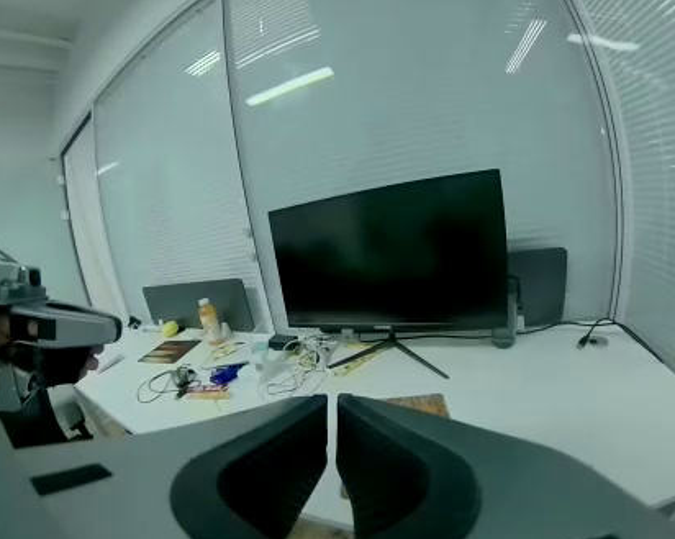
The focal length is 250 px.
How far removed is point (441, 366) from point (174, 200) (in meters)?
1.25

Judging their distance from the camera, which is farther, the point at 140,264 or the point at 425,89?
the point at 140,264

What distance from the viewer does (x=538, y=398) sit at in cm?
39.7

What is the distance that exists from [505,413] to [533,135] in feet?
2.40

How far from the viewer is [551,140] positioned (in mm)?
542

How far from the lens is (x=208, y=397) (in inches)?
23.33

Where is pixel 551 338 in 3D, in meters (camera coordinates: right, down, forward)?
(0.627, 0.195, 0.578)

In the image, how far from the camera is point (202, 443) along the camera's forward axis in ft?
0.18

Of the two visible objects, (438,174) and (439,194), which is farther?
(438,174)

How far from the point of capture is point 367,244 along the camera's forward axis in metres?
0.61

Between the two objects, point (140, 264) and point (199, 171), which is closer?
point (199, 171)

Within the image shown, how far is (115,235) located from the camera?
1.26 m

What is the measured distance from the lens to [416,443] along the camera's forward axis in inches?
2.58

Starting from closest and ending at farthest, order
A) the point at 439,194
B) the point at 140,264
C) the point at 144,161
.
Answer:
the point at 439,194 < the point at 144,161 < the point at 140,264

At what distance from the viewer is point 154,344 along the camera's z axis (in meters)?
0.99

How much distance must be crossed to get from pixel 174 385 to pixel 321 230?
0.67m

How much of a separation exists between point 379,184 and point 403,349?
1.635 feet

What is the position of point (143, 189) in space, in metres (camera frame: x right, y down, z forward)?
(-1.022, -0.434, 1.088)

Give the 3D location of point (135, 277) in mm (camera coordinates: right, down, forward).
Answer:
(-1227, 39, 1261)

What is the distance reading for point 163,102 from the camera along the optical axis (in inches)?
37.01

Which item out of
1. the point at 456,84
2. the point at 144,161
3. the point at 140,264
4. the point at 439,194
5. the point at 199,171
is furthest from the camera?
the point at 140,264

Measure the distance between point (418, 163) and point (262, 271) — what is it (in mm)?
664

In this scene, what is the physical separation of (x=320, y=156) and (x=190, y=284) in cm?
80.8
